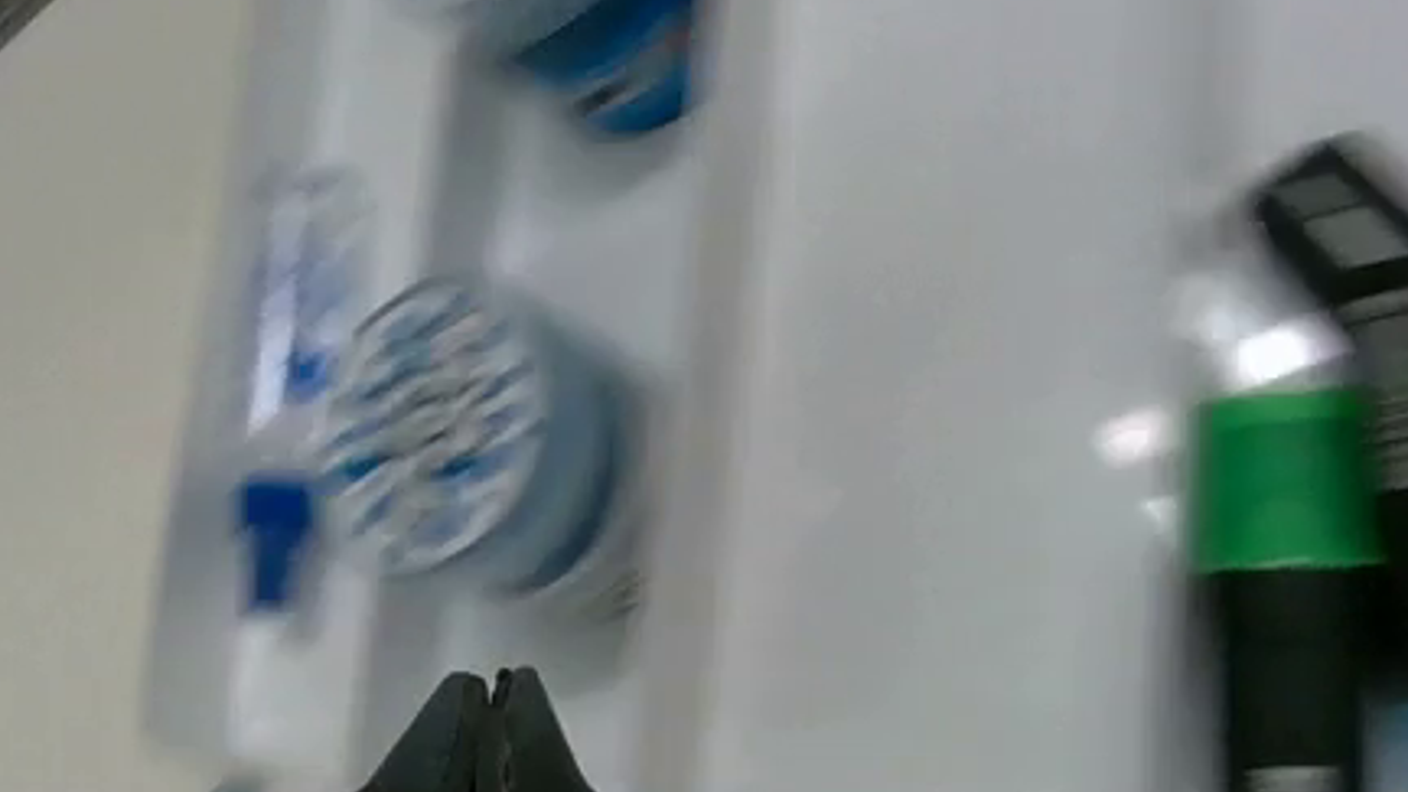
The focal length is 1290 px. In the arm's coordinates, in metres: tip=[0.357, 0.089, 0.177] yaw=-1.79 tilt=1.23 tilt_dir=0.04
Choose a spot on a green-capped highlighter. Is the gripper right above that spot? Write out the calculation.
Green-capped highlighter: pixel (1285, 497)
Going straight down, the gripper lands at: (932, 775)
Offset right in the image ≈ 0.072 m
Offset up in the image ≈ 0.042 m
Image right, in the arm's axes = (cos(yaw), sin(yaw)) = (cos(-1.79), sin(-1.79)) = (-0.217, -0.976)
Image up, in the arm's axes = (-sin(yaw), cos(yaw)) = (0.976, -0.217)
Move = offset right × image right + offset up × image up = 0.072 × (-0.217, -0.976) + 0.042 × (0.976, -0.217) = (0.025, -0.079) m
New position = tip + move = (0.357, 0.089) + (0.025, -0.079) = (0.382, 0.010) m
Distance to move = √(0.025² + (-0.079)²) = 0.083 m
Lined up (within 0.02 m)? 0.083 ≥ 0.02, so no
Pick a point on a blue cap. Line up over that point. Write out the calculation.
Blue cap: pixel (268, 497)
Going straight down, the gripper lands at: (932, 775)
Offset right in the image ≈ -0.168 m
Offset up in the image ≈ 0.082 m
Image right, in the arm's axes = (cos(yaw), sin(yaw)) = (cos(-1.79), sin(-1.79)) = (-0.217, -0.976)
Image up, in the arm's axes = (-sin(yaw), cos(yaw)) = (0.976, -0.217)
Move = offset right × image right + offset up × image up = -0.168 × (-0.217, -0.976) + 0.082 × (0.976, -0.217) = (0.116, 0.146) m
New position = tip + move = (0.357, 0.089) + (0.116, 0.146) = (0.473, 0.235) m
Distance to move = √(0.116² + 0.146²) = 0.186 m
Lined up already (within 0.02 m)? 0.186 ≥ 0.02, so no
